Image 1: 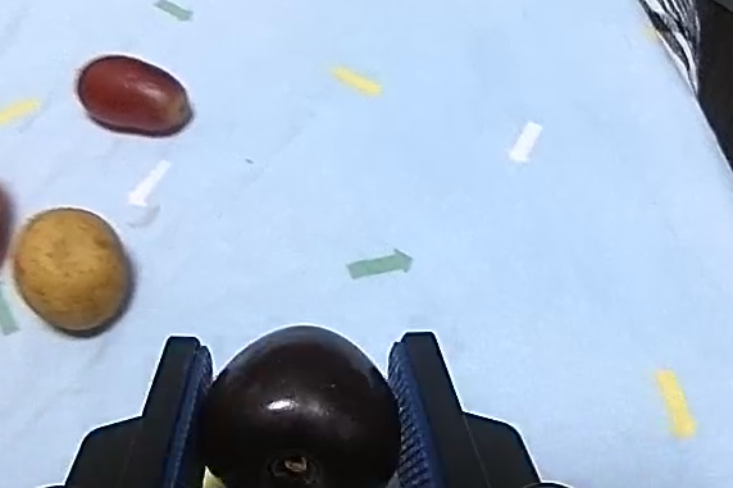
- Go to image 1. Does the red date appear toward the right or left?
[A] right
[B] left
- [B] left
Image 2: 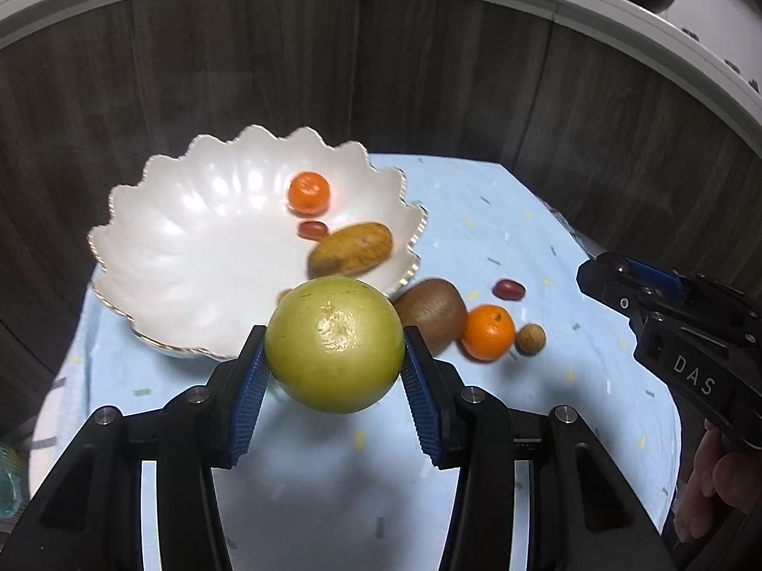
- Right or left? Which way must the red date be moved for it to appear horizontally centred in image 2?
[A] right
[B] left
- [B] left
